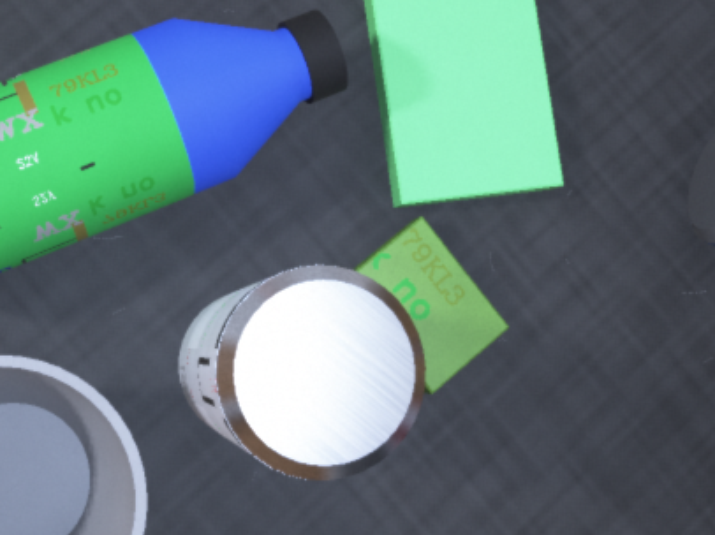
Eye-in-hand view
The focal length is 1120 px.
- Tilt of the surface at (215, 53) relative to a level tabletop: 32 deg
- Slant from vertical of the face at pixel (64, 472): 90 deg
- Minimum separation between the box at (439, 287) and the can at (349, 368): 1.7 cm
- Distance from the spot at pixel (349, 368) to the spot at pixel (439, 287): 13.9 cm
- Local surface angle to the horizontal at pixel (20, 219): 39 deg
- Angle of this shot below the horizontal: 76 deg
